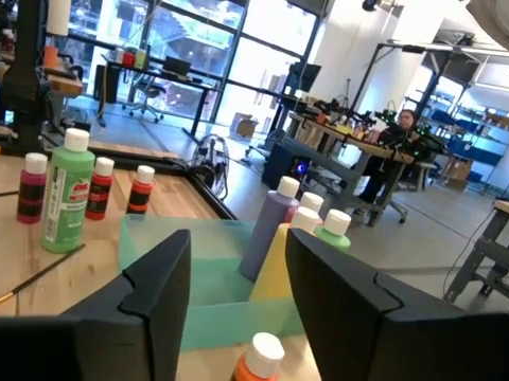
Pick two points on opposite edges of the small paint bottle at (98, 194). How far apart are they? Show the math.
True span ~ 10.3 cm
Edge pixels: (93, 219), (106, 158)
Apparent span = sqrt((106 - 93)**2 + (219 - 158)**2) = 62 px
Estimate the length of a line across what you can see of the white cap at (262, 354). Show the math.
True span ~ 2.5 cm
Edge pixels: (248, 348), (279, 362)
Apparent span = sqrt((279 - 248)**2 + (362 - 348)**2) = 34 px
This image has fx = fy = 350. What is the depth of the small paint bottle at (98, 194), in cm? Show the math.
Depth = focal length * true span / apparent span = 350 * 10.3 / 62 = 58.1 cm
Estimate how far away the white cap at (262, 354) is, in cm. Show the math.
Depth = focal length * true span / apparent span = 350 * 2.5 / 34 = 25.7 cm
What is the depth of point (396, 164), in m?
3.381
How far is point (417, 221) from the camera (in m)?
4.310
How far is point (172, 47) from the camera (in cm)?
463.0
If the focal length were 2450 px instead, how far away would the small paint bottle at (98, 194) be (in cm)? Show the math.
Depth = focal length * true span / apparent span = 2450 * 10.3 / 62 = 407.0 cm
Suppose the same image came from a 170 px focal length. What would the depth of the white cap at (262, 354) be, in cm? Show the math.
Depth = focal length * true span / apparent span = 170 * 2.5 / 34 = 12.5 cm
